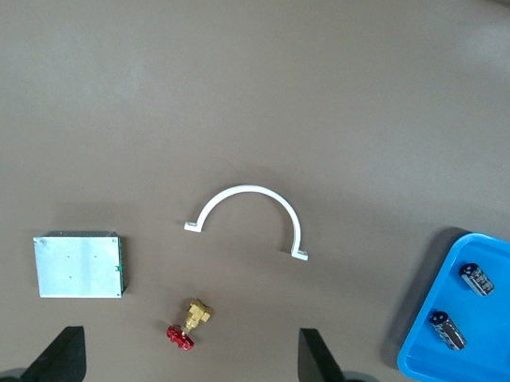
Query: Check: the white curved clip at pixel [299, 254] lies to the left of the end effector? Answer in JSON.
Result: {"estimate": false}
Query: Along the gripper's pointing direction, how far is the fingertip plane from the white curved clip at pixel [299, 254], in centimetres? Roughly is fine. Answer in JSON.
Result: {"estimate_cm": 40}
